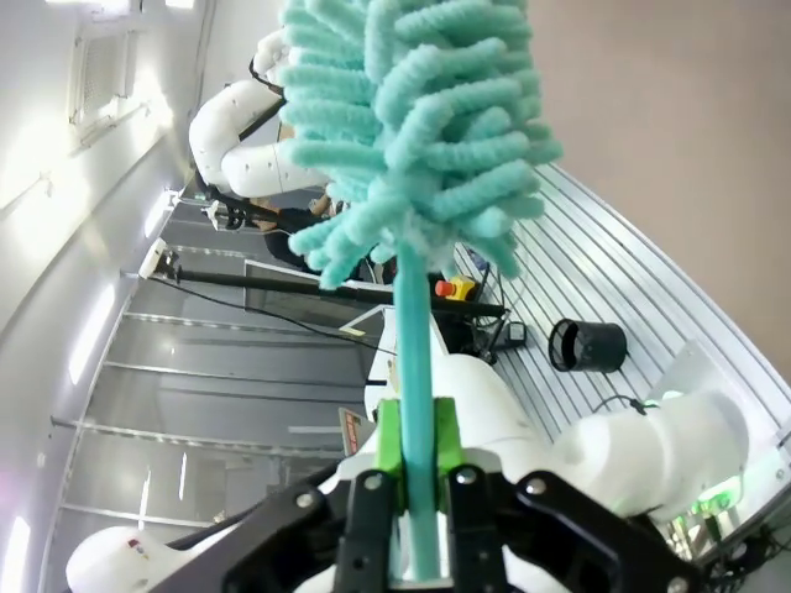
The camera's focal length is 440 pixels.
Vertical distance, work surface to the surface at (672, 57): 5.6 in
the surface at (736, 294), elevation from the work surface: 5.2 in
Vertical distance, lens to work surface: 20.6 in
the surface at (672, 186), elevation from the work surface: 5.4 in
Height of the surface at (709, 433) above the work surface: 3.0 in
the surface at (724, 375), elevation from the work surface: 0.0 in
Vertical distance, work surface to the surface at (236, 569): 20.7 in
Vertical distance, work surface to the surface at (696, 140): 5.4 in
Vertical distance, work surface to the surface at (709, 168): 5.4 in
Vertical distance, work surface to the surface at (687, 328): 0.0 in
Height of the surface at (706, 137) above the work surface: 5.4 in
